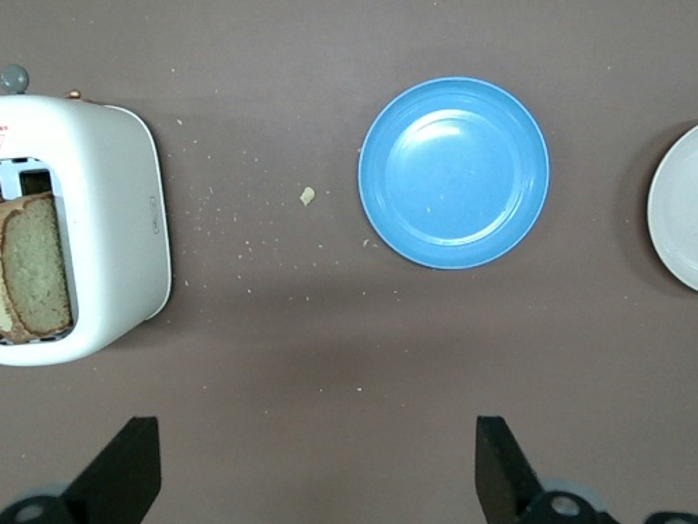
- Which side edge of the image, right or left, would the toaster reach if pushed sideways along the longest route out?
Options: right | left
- right
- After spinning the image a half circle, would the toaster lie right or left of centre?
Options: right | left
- right
